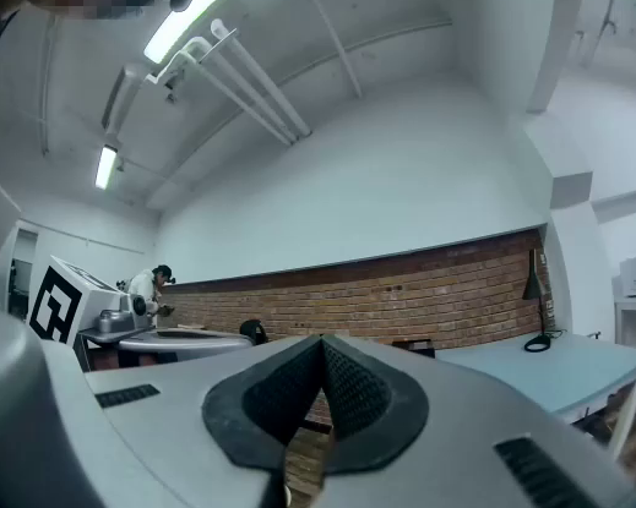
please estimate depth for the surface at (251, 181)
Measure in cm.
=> about 197.6 cm
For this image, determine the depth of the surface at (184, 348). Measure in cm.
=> about 11.2 cm
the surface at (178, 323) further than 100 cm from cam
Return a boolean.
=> true
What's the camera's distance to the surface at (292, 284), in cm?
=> about 162.5 cm
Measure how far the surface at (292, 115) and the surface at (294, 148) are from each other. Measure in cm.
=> about 33.9 cm
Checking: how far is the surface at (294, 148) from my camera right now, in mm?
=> about 1756 mm
